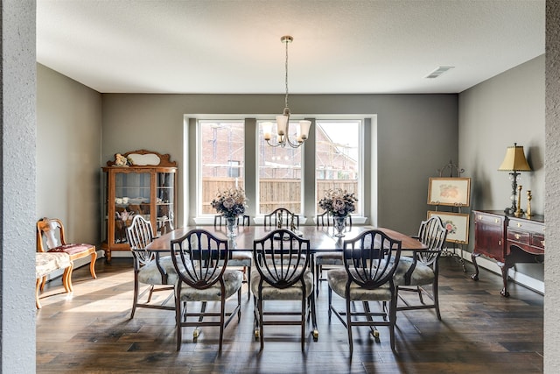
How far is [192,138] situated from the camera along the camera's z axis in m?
5.78

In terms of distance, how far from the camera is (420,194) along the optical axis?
556 centimetres

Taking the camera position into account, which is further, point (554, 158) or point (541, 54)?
point (541, 54)

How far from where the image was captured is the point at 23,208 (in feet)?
3.55

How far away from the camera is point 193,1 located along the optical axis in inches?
104

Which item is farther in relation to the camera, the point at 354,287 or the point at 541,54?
the point at 541,54

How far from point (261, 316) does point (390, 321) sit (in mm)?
997

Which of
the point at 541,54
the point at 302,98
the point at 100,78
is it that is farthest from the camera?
the point at 302,98

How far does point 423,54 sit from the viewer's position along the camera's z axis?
12.3 ft

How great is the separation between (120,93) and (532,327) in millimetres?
6076

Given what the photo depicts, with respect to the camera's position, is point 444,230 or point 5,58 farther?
point 444,230

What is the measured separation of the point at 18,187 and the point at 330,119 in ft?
17.0

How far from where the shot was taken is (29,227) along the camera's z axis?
1.13 m

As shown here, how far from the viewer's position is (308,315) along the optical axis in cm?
302

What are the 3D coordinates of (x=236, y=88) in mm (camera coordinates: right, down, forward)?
(-666, -1506, 5160)

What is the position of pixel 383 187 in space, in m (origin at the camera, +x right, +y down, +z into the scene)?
(1.71, 0.01, 5.53)

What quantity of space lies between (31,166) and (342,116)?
5.07 meters

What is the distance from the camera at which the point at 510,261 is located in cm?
364

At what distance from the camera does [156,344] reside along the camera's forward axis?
2.64 m

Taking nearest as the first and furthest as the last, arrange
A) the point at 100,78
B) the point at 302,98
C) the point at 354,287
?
the point at 354,287 → the point at 100,78 → the point at 302,98

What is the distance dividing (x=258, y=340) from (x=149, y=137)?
157 inches

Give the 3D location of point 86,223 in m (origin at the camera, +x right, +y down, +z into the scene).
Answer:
(-2.91, 0.55, 5.04)

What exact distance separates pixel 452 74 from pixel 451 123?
1250 mm
